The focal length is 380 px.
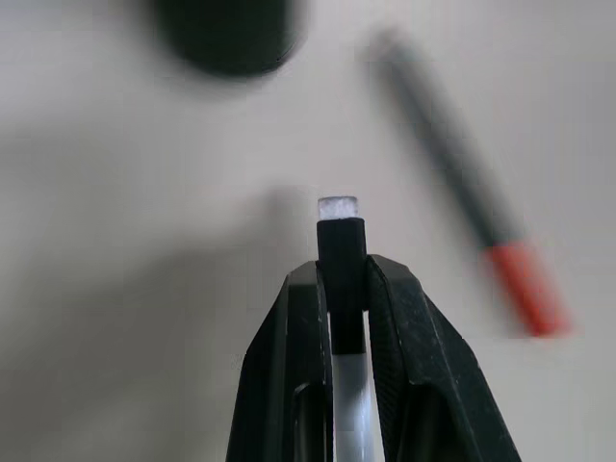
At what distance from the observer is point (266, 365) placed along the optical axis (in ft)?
0.212

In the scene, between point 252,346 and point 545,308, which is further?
point 545,308

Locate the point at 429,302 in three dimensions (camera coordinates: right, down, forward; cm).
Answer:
(2.3, 1.4, 7.4)

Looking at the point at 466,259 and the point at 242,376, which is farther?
the point at 466,259

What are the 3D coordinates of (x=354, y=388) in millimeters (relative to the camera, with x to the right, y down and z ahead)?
(10, 38, 93)

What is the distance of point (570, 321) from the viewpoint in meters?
0.144

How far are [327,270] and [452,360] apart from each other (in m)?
0.039

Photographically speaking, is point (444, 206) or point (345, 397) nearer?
point (345, 397)

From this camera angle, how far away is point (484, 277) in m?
0.147

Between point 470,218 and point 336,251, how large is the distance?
80mm

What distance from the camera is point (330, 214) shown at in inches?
4.04

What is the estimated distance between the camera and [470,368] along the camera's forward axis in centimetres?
6.3

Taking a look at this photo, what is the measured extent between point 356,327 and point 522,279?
0.273 ft

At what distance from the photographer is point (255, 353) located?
0.221ft

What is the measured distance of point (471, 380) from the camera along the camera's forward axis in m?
0.061

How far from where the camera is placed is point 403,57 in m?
0.169

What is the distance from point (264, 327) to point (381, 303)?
0.077ft

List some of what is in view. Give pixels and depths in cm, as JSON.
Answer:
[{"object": "black cap", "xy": [342, 242], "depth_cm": 9.7}]
